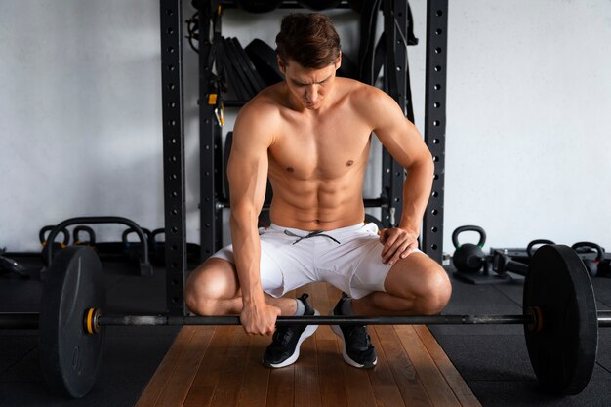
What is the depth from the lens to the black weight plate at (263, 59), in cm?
306.4
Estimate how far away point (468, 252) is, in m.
2.961
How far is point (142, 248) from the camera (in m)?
3.252
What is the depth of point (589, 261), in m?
2.979
